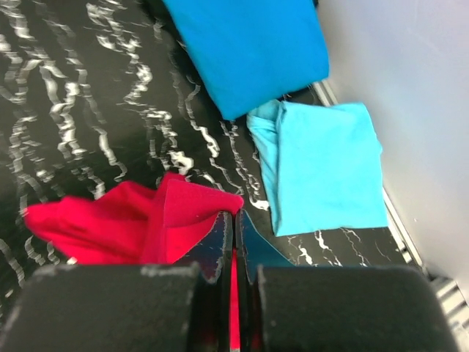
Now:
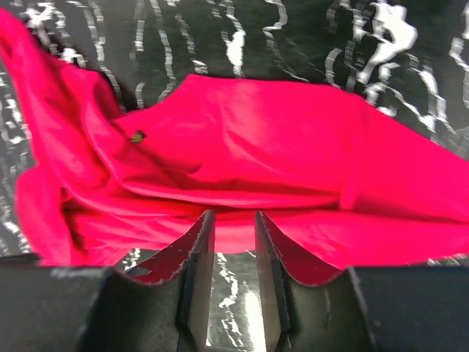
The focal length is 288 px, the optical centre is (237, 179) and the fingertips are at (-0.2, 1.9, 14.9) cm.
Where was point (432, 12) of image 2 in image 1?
[195, 151]
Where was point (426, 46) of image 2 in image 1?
[200, 164]
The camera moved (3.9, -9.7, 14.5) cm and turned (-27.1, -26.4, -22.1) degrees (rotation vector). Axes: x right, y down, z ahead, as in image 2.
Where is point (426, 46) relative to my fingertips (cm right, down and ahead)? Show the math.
In image 1: (200, 164)
Lens distortion: too large to triangulate
Depth by eye: about 21.1 cm
Right of the camera: about 14.1 cm
Down from the camera: about -9.9 cm
From the fingertips = (right, down, depth) - fingertips = (14.1, -9.9, 21.1) - (-0.2, 1.9, 14.9) = (14.3, -11.8, 6.2) cm
Between the fingers? no
